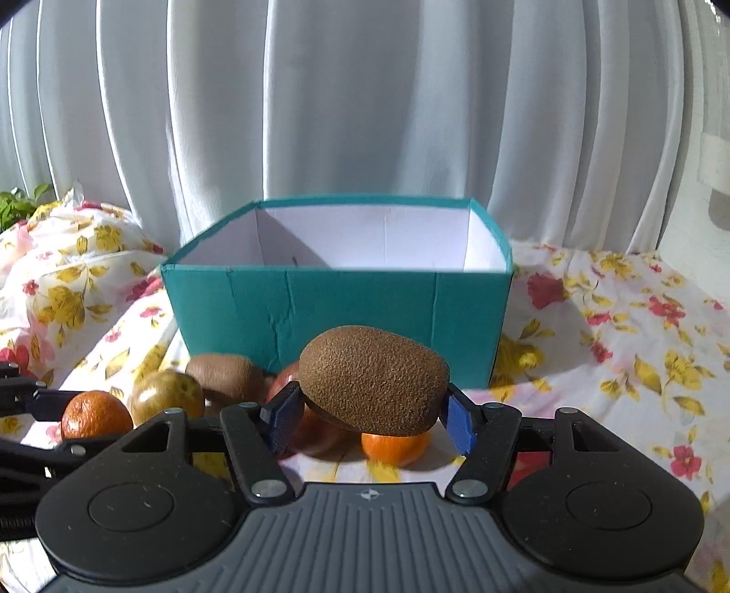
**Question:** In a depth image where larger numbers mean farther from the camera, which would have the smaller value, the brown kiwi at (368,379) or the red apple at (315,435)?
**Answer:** the brown kiwi

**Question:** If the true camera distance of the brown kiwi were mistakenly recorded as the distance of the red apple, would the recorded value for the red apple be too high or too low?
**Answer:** too low

